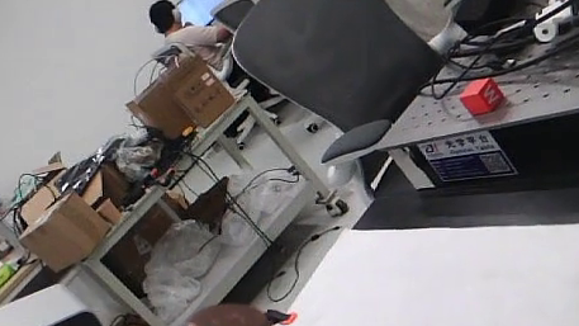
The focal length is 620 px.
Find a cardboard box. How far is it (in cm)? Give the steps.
Location: (69, 231)
Opposite edges: (40, 259), (91, 208)
Size in the image = √((91 − 40)² + (259 − 208)²) = 72 px
Actual size ≈ 32.7 cm
Depth = focal length × actual size ÷ size in the image = 620 × 32.7 ÷ 72 = 281.6 cm
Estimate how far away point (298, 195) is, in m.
3.151
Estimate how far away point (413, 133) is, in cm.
88.4
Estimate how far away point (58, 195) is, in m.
2.978
